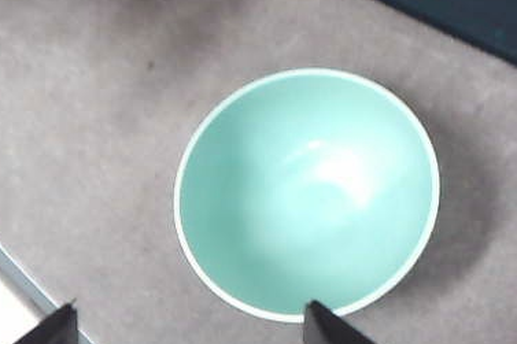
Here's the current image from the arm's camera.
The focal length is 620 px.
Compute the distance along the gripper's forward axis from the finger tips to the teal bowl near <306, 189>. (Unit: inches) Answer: 8.1 in.
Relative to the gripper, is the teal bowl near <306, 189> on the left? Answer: No.
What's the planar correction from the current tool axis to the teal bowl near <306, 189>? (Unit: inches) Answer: 2.5 in right, then 2.2 in down.
